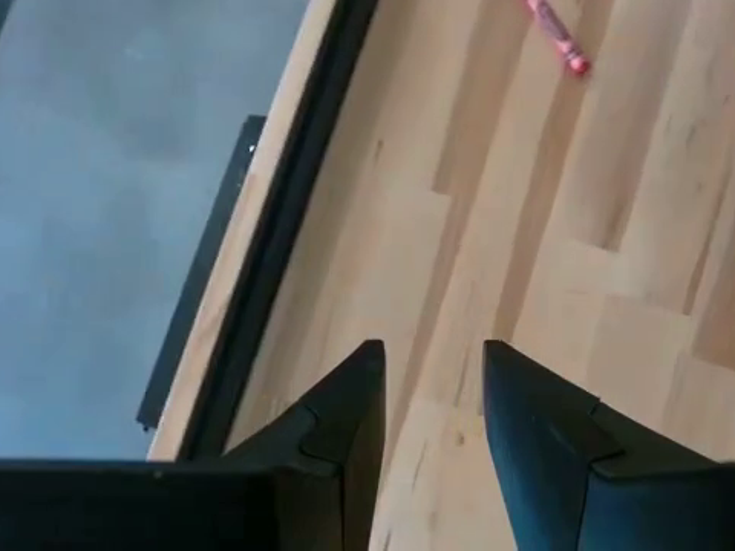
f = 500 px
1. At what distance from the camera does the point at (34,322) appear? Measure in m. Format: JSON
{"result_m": 1.29}
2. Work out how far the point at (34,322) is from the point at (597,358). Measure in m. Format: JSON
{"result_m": 1.41}
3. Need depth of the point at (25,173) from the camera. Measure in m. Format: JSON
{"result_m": 1.35}
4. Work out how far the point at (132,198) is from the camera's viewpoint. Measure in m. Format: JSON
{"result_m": 1.29}
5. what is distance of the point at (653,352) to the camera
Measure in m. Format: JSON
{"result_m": 0.27}
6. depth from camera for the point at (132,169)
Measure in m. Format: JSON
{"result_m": 1.30}
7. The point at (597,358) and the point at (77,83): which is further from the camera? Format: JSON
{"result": "point at (77,83)"}
